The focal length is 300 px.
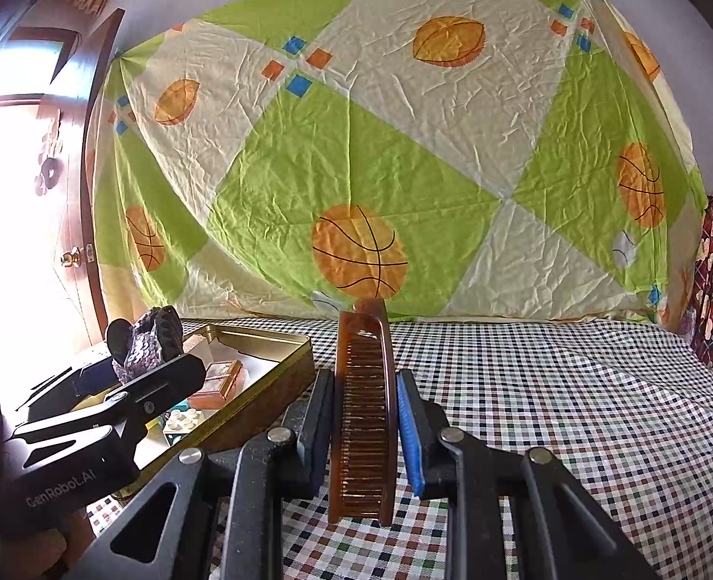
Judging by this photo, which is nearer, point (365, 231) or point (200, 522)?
point (200, 522)

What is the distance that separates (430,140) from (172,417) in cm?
48.3

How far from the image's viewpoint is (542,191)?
385mm

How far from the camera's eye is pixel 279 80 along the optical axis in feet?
1.394

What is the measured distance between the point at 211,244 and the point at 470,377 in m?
0.531

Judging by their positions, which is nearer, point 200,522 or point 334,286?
point 200,522

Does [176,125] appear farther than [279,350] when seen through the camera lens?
Yes

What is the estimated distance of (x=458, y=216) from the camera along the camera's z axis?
427mm

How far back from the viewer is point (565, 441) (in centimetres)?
19.0

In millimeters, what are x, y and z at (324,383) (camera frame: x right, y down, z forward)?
(-12, 35, 106)

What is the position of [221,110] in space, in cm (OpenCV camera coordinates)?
(-26.3, -35.2, 45.5)

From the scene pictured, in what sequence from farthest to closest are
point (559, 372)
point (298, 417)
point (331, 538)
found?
point (559, 372) → point (331, 538) → point (298, 417)

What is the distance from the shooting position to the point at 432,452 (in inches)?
2.72

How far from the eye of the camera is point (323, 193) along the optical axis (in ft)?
1.512

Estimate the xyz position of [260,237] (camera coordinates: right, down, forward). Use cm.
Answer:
(-17.3, -9.4, 50.7)

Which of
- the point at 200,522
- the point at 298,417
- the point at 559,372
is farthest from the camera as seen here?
the point at 559,372

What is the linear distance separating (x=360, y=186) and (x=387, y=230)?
0.083 m

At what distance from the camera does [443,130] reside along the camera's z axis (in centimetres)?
40.0

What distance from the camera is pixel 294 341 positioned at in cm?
36.8

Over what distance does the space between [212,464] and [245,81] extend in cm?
60.7

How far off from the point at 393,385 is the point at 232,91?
0.596 m

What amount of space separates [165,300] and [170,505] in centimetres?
66.7

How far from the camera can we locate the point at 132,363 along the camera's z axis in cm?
11.5
